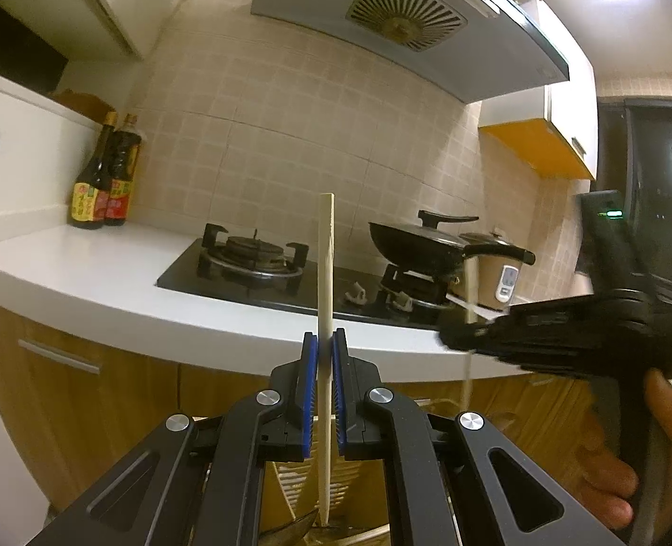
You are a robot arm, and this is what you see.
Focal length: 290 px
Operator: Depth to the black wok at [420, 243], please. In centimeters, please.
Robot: 63.7 cm
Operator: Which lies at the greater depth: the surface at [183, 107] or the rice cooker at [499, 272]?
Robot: the rice cooker at [499, 272]
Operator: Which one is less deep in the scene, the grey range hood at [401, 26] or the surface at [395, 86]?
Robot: the grey range hood at [401, 26]
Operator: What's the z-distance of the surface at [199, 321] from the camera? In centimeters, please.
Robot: 28.7 cm
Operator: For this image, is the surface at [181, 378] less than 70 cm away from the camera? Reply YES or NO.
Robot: YES
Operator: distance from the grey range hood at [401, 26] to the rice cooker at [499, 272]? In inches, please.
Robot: 33.1 in
